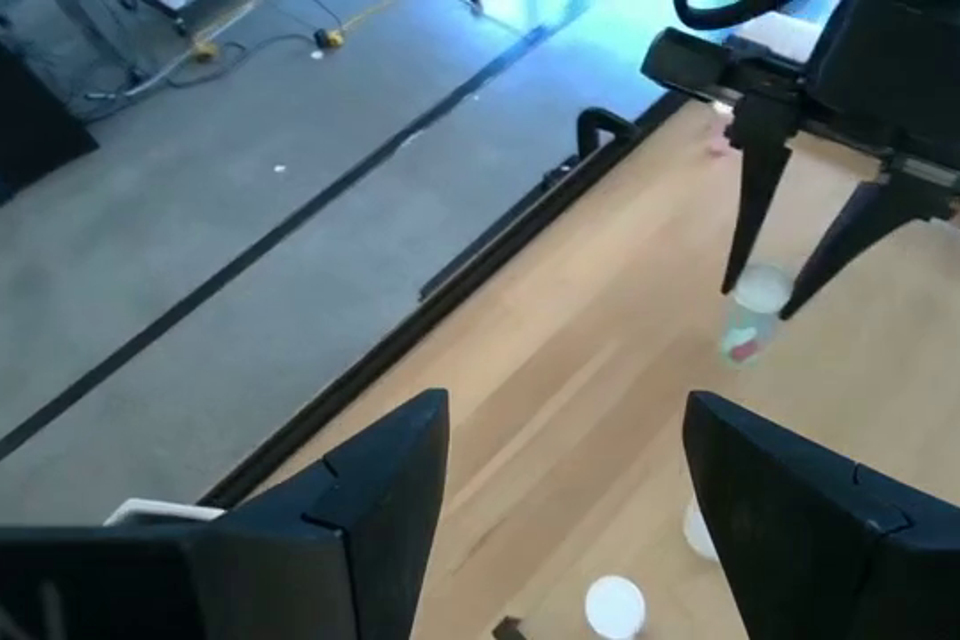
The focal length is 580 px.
- If y counts upward from the bottom of the image, does min(y of the white cap at pixel <612, 605>, y of the small bottle at pixel <763, 290>) equal the y of the white cap at pixel <612, 605>?
- Yes.
- To shift the view from the white cap at pixel <612, 605> toward the small bottle at pixel <763, 290>, should the camera pan right or left?
- Right.
- If you slide a sheet of paper down over the printed photo from its top edge, which of the small bottle at pixel <763, 290> or the white cap at pixel <612, 605> gets hidden first?
- The small bottle.
